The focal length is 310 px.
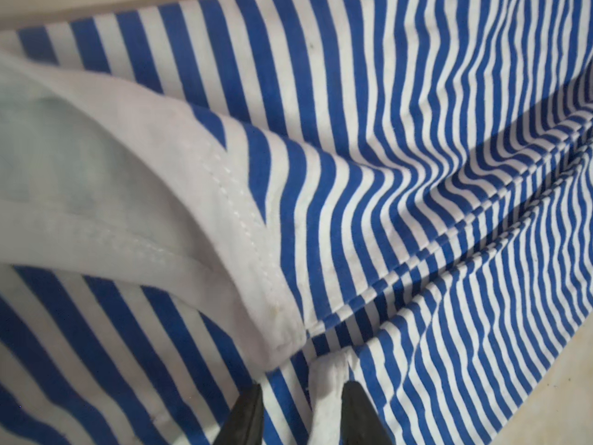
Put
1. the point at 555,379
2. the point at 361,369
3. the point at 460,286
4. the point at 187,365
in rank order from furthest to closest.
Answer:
1. the point at 555,379
2. the point at 460,286
3. the point at 361,369
4. the point at 187,365

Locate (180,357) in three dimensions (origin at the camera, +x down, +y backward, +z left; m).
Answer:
(0.040, -0.098, 0.037)

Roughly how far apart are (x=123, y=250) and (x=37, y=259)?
0.02 metres

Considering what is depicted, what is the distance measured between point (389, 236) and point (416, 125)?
3.9cm

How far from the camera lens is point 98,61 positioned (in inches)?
2.89

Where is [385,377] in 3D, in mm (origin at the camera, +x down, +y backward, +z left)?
(60, -128, -37)

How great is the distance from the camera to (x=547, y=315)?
0.18 metres

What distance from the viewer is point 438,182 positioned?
0.13m

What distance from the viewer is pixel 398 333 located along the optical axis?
0.13m

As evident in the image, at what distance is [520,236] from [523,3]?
3.74 inches

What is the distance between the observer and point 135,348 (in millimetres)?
92

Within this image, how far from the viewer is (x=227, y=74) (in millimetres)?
83

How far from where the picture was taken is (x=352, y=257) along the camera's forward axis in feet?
0.38

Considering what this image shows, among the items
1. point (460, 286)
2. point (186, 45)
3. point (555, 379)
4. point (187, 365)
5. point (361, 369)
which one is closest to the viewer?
point (186, 45)

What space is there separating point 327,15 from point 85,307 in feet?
0.33

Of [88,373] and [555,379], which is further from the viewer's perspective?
[555,379]

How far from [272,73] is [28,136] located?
5.9cm

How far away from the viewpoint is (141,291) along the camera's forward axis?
90mm

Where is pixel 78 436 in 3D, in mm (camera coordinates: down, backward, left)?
(58, -89, 63)

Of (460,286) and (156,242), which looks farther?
(460,286)

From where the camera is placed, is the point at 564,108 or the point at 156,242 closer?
the point at 156,242

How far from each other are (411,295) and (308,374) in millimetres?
53

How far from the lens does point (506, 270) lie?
0.504 feet
